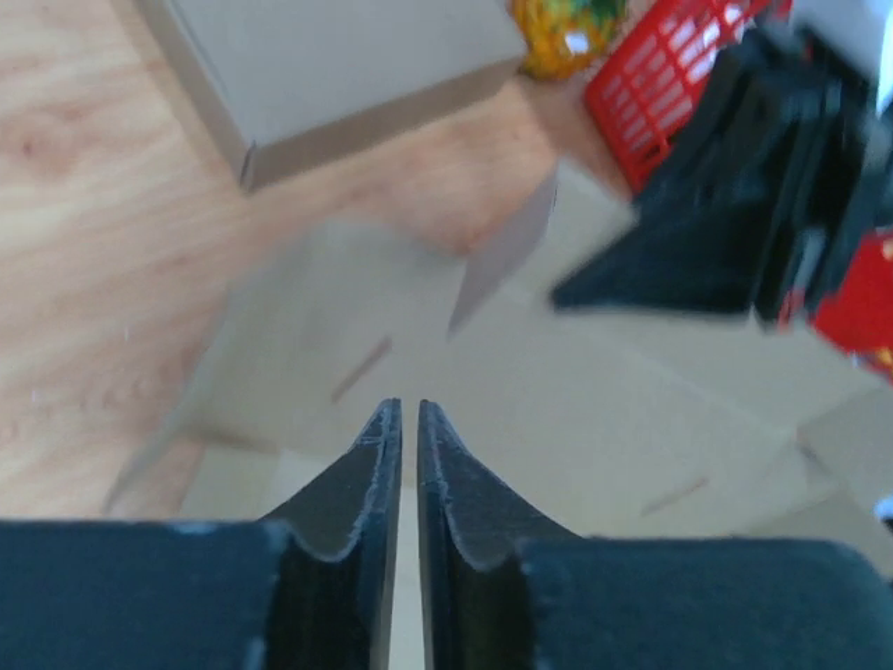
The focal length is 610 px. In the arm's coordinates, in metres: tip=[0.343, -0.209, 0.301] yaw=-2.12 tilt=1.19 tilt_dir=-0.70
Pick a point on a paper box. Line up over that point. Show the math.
Paper box: pixel (663, 425)
Spot straight below the gripper: (263, 470)
Error right in the image ≈ 0.207 m
Error up in the image ≈ 0.024 m
Image right, in the arm's axes = (cos(yaw), sin(yaw)) = (cos(-2.12), sin(-2.12)) = (-0.522, -0.853)
Image up, in the arm's axes = (-sin(yaw), cos(yaw)) = (0.853, -0.522)
Move = error right × image right + error up × image up = 0.207 × (-0.522, -0.853) + 0.024 × (0.853, -0.522) = (-0.088, -0.189) m
Target = tip + move = (0.343, -0.209) + (-0.088, -0.189) = (0.255, -0.398) m
Distance to move = √((-0.088)² + (-0.189)²) = 0.208 m
Lined up before moving (within 0.02 m)? 0.208 ≥ 0.02, so no
